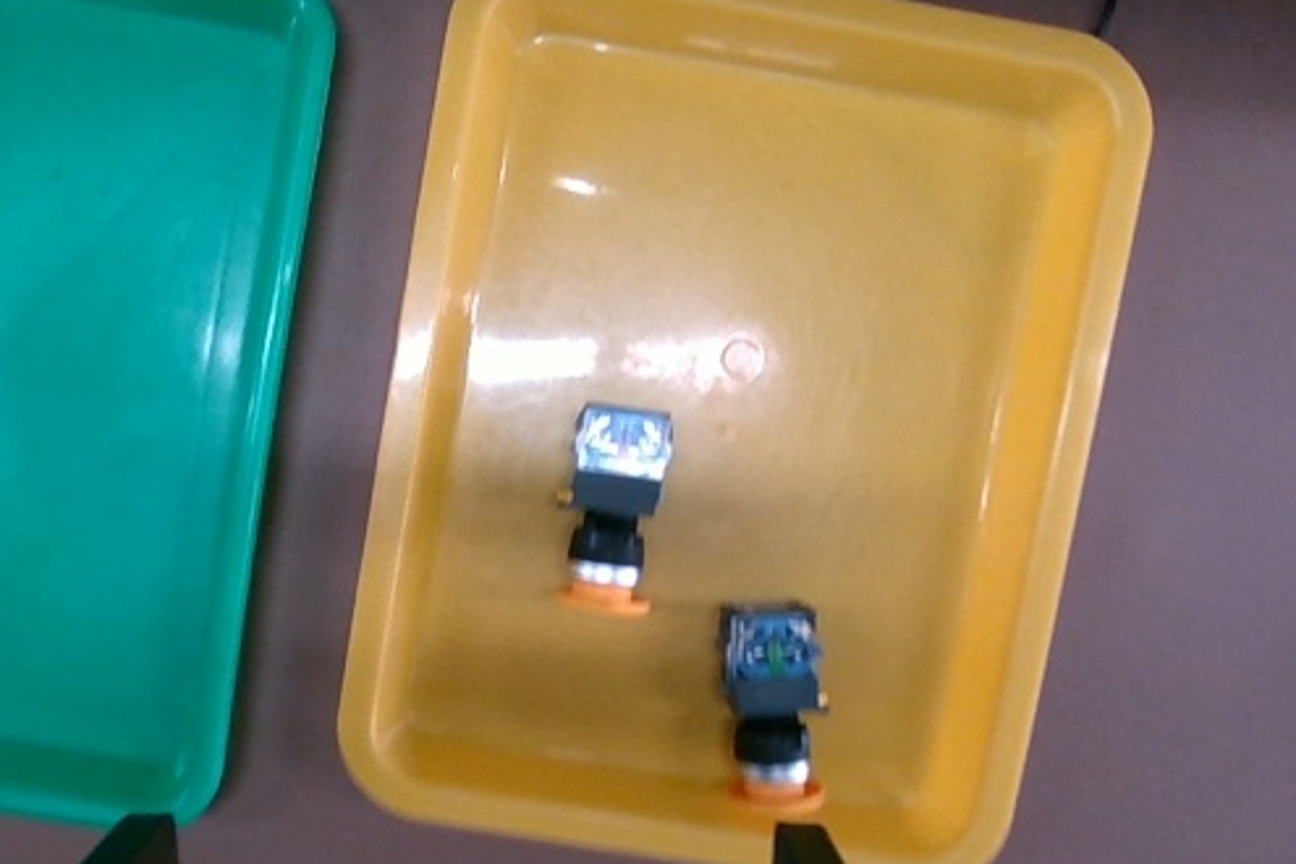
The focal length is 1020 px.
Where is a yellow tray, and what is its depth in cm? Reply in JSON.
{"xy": [815, 223], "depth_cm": 40.3}
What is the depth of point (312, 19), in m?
0.372
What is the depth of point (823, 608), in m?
0.414
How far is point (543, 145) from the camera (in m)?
0.398
